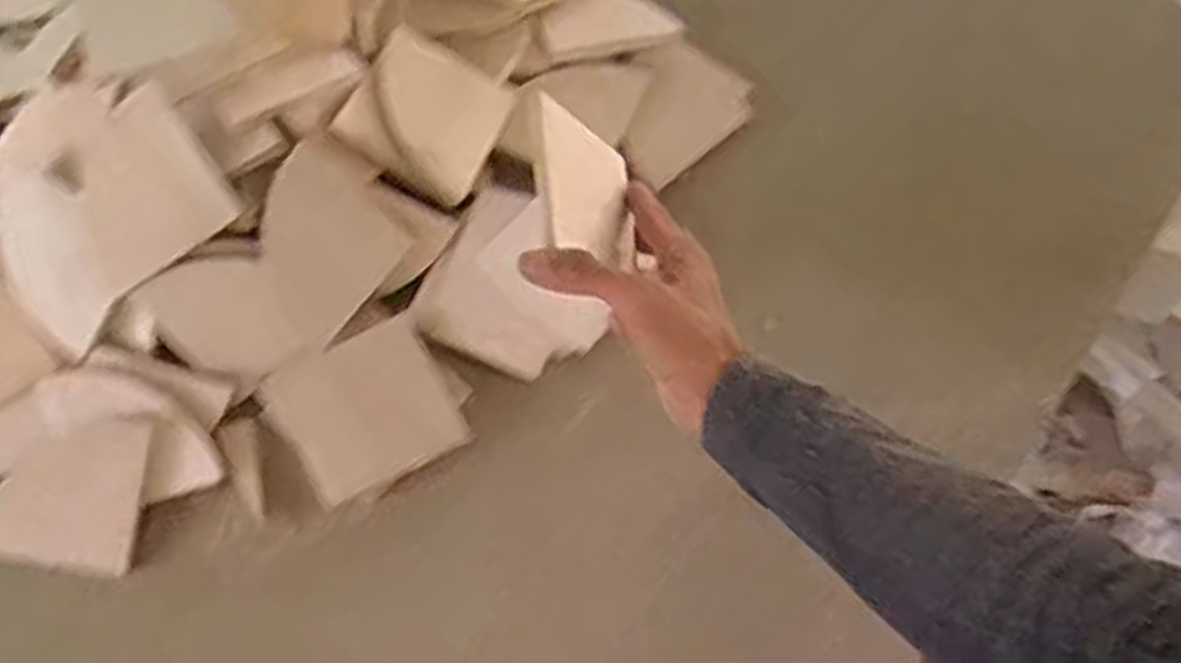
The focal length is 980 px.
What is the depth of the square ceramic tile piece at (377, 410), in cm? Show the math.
Opposite edges: (291, 448), (445, 371)
Physical size ≈ 11.4 cm
Size in pixels = √((445 - 291)² + (448 - 371)²) = 172 px
Distance = focal length × physical size / size in pixels = 980 × 11.4 / 172 = 65.0 cm
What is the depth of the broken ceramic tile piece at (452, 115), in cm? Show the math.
Opposite edges: (373, 65), (501, 136)
Physical size ≈ 10.4 cm
Size in pixels = √((501 - 373)² + (136 - 65)²) = 146 px
Distance = focal length × physical size / size in pixels = 980 × 10.4 / 146 = 69.8 cm
